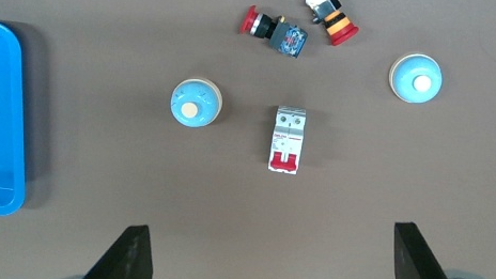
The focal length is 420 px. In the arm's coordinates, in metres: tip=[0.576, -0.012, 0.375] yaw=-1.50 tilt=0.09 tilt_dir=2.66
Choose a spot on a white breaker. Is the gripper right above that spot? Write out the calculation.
White breaker: at (291, 119)
Spot straight below the gripper: (302, 71)
Offset right in the picture ≈ -0.012 m
Offset up in the picture ≈ -0.053 m
Picture right, in the arm's axes = (cos(yaw), sin(yaw)) = (cos(-1.50), sin(-1.50)) = (0.071, -0.997)
Picture up, in the arm's axes = (-sin(yaw), cos(yaw)) = (0.997, 0.071)
Move = offset right · picture right + offset up · picture up = -0.012 · (0.071, -0.997) + (-0.053) · (0.997, 0.071) = (-0.054, 0.008) m
New position = tip + move = (0.576, -0.012) + (-0.054, 0.008) = (0.522, -0.004) m
Distance to move = √((-0.054)² + 0.008²) = 0.055 m
Lined up (within 0.02 m)? 0.055 ≥ 0.02, so no
